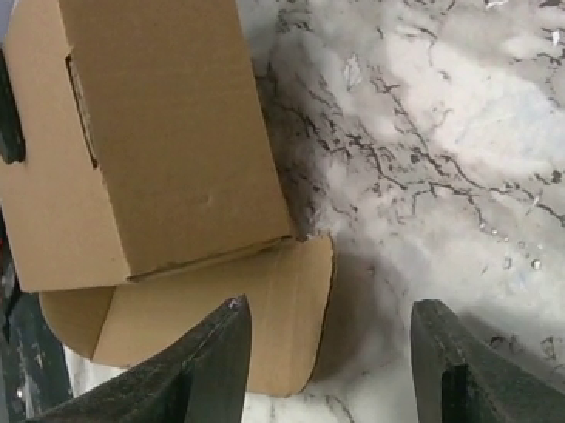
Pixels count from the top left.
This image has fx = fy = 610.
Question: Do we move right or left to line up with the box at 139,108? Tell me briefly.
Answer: With the gripper as reference, the box at 139,108 sits to the left.

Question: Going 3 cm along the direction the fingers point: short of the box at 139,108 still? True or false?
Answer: true

